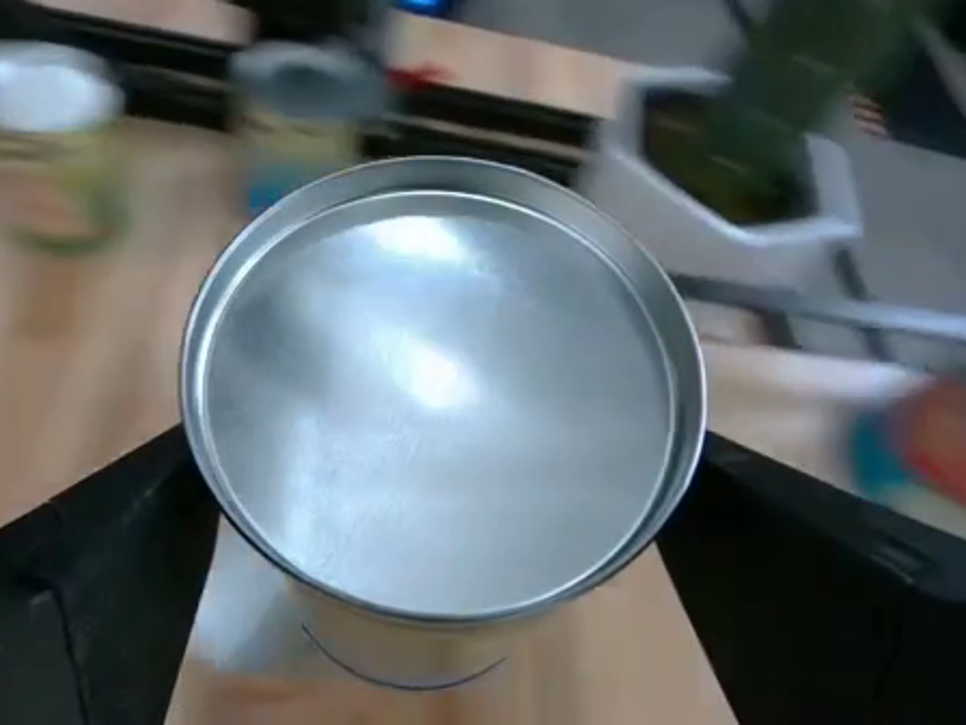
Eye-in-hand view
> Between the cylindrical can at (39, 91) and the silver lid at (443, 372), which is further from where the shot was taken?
The cylindrical can
